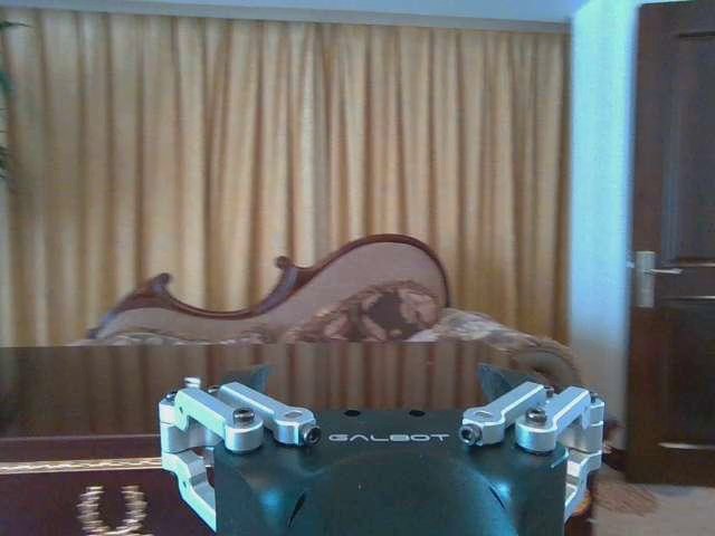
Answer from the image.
Which one is more in the foreground, the point at (x=89, y=302) or the point at (x=331, y=400)? Tell me briefly.
The point at (x=331, y=400) is nearer the lens.
How far off is the point at (x=245, y=89) from whoever took this picture? Tell me briefly.
About 2.56 m.
Estimate how far from the lens the point at (x=51, y=222) is. Tell me briefly.
It's 2.48 m away.
How far does the camera sit from the point at (x=65, y=48)? Tell me briefly.
2.44 m.
Is distance camera to the point at (x=523, y=210) smaller than 1.8 m? Write 1 for yes and 0 for no.
0
How far would I have to move to get from the point at (x=246, y=150) to the point at (x=245, y=89) in a straight line? Tell me briefly.
I'd say 0.35 m.
What distance separates the point at (x=246, y=150) from the camera? Tell me briefly.
Depth: 2.57 m.
